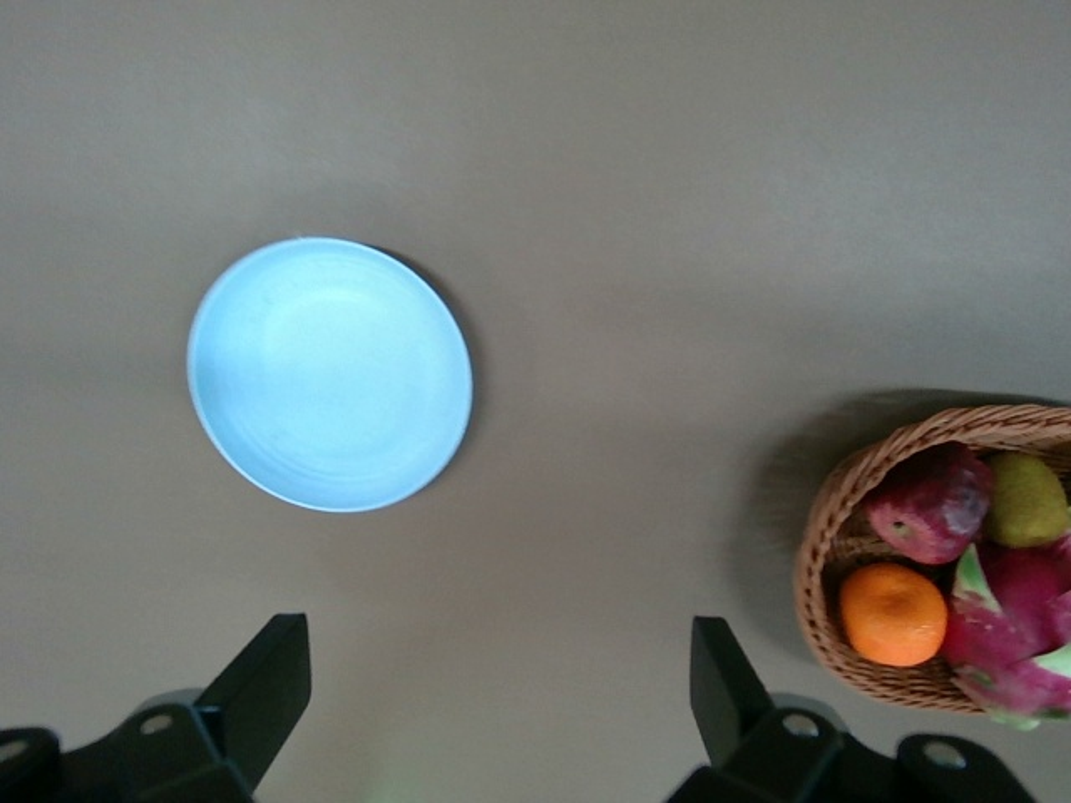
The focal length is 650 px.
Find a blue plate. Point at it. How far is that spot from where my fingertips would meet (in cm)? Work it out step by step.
Where the fingertips would meet: pixel (500, 653), depth ≈ 16.4 cm
Blue plate: pixel (328, 367), depth ≈ 47.5 cm
Ahead = object depth − fingertip depth = 47.5 − 16.4 = 31.1 cm
Right of the fingertips ≈ -14.5 cm
Down from the fingertips ≈ -9.3 cm
Total distance = √(ahead² + right² + down²) = √(31.1² + (-14.5)² + (-9.3)²) = 35.6 cm
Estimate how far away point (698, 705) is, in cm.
14.3
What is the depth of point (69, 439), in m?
0.49
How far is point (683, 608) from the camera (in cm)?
53.9
